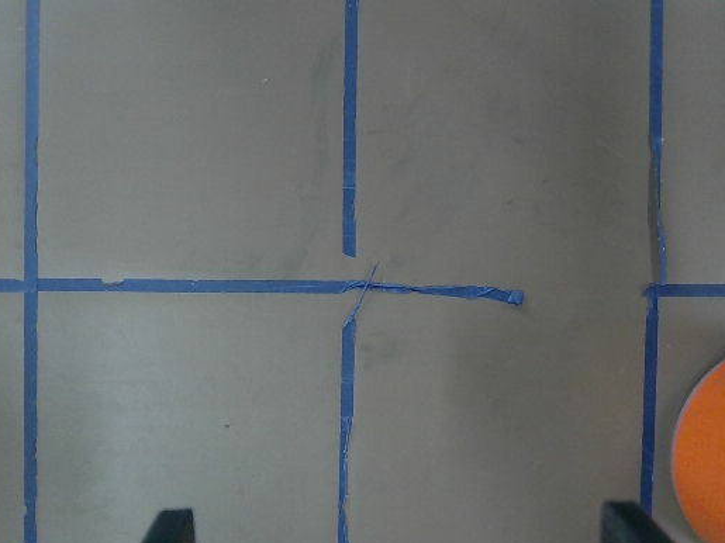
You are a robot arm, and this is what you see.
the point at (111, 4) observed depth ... 49 cm
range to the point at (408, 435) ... 51 cm
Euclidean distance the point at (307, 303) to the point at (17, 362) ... 23 cm
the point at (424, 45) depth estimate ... 51 cm
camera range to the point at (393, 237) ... 51 cm
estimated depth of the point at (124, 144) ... 50 cm
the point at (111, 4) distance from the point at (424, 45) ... 24 cm
